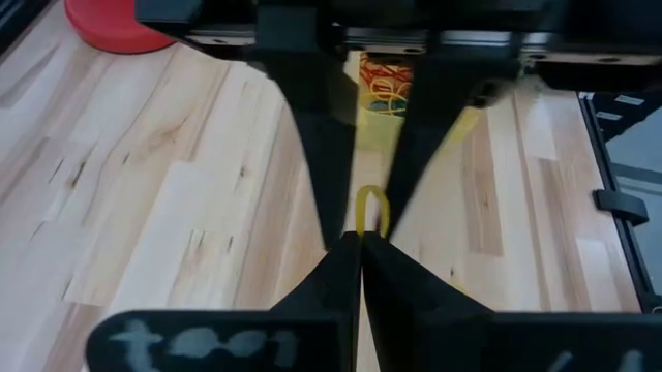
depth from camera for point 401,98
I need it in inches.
16.5 inches, roughly.
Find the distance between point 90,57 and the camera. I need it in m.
It's roughly 0.396 metres from the lens.
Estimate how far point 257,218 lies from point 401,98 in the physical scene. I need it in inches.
Best guess: 9.1 inches.
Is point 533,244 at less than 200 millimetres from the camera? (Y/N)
N
